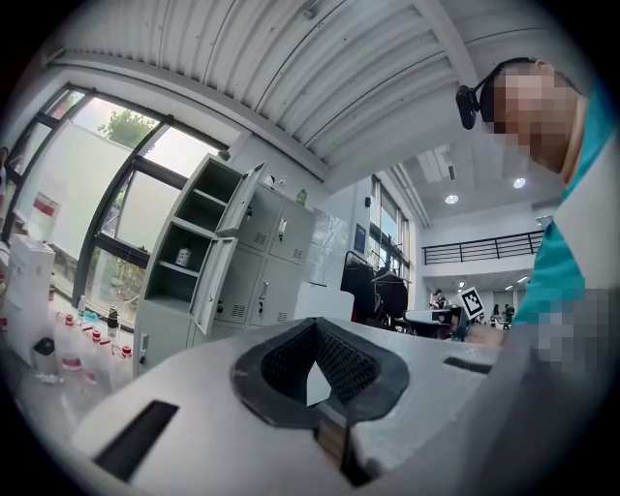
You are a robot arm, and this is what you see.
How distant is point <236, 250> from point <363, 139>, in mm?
The distance is about 1752 mm.
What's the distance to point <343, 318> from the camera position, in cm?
The depth is 109.9 cm.
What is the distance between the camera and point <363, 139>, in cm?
I'd say 142.6 cm.
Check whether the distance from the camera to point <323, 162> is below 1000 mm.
no
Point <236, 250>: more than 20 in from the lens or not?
yes
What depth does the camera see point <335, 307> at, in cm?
That's 106.1 cm.
